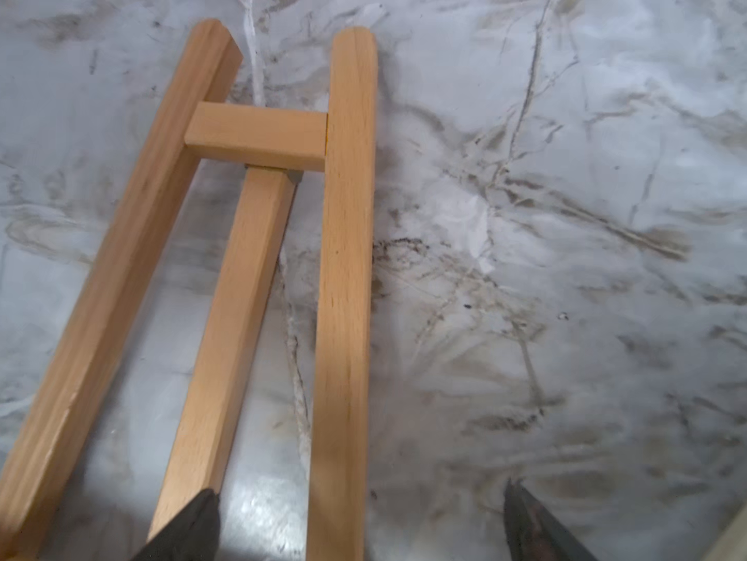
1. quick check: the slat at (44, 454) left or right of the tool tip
Left
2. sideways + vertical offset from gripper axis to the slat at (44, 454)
12.6 cm left, then 2.1 cm down
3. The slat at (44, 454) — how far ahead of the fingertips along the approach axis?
3.5 cm
